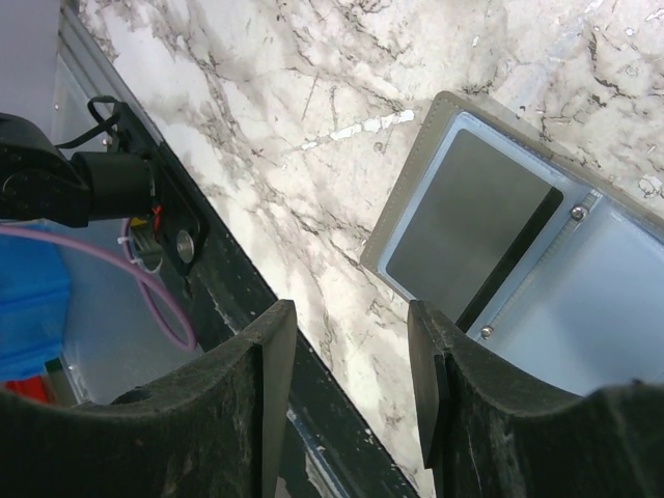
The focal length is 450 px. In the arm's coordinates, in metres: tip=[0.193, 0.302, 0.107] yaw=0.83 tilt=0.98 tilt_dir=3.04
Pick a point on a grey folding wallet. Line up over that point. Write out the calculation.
Grey folding wallet: at (570, 280)
Where the gripper would land: (472, 272)
Error right in the image ≈ 0.044 m
Error up in the image ≈ 0.002 m
Image right, in the arm's axes = (cos(yaw), sin(yaw)) = (cos(0.83), sin(0.83)) = (0.675, 0.738)
Image up, in the arm's axes = (-sin(yaw), cos(yaw)) = (-0.738, 0.675)
Move = error right × image right + error up × image up = 0.044 × (0.675, 0.738) + 0.002 × (-0.738, 0.675) = (0.028, 0.034) m
Goal = tip + move = (0.193, 0.302) + (0.028, 0.034) = (0.221, 0.336) m
Distance to move = √(0.028² + 0.034²) = 0.044 m
Lined up before moving (within 0.02 m)? 0.044 ≥ 0.02, so no
